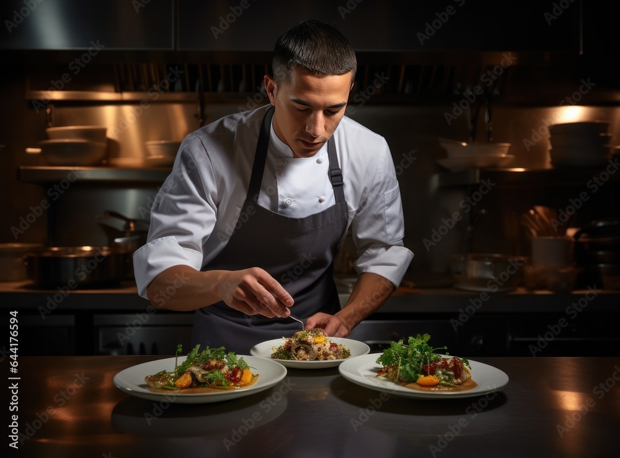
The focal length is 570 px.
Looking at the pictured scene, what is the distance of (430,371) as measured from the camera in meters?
1.17

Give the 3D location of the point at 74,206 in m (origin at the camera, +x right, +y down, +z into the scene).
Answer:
(-1.44, -0.14, 3.46)

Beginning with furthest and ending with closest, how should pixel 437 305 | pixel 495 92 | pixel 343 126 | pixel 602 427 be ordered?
pixel 495 92, pixel 437 305, pixel 343 126, pixel 602 427

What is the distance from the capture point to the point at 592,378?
1.30m

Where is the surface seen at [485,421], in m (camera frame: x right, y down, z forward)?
(0.32, 0.35, 1.02)

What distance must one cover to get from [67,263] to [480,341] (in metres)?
2.07

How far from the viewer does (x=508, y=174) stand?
3.28 m

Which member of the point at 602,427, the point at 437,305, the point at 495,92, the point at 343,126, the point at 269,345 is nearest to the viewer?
the point at 602,427

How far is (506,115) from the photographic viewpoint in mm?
3521

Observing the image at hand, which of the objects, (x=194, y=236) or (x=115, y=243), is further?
(x=115, y=243)

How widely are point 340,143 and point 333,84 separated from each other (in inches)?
19.1

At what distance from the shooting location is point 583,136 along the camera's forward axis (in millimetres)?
3090

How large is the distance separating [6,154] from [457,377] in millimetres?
3253

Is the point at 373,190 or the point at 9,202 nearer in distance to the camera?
the point at 373,190

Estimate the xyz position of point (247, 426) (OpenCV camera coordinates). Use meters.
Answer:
(-0.11, 0.35, 0.99)

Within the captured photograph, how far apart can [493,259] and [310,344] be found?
6.00 feet

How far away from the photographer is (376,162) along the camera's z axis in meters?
2.07

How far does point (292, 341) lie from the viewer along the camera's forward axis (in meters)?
1.41

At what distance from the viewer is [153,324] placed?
2.77 m

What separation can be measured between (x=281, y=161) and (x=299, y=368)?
817mm

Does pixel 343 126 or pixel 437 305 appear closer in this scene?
pixel 343 126

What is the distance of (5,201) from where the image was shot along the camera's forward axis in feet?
11.3

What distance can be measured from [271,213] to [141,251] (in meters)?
0.46
